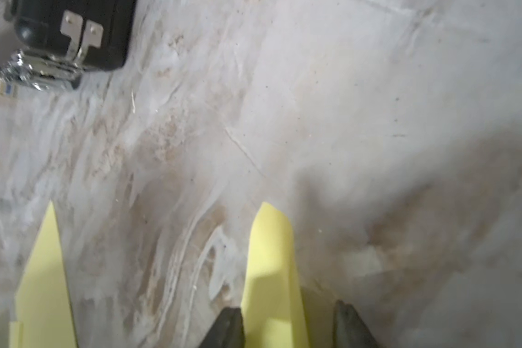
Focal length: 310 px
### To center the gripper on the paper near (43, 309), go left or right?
left

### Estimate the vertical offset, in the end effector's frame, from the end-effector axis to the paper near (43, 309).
16.3cm down

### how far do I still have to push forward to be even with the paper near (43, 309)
approx. 12.6cm

